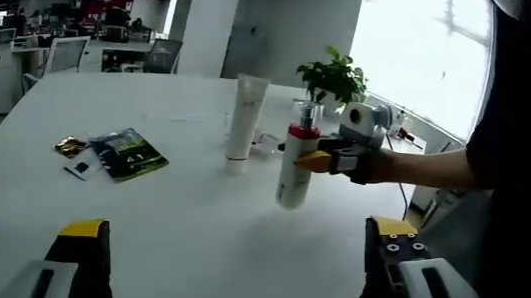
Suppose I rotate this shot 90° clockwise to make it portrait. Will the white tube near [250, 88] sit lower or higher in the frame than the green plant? higher
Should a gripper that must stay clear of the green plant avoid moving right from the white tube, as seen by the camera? yes
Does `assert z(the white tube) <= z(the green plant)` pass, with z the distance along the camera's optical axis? yes
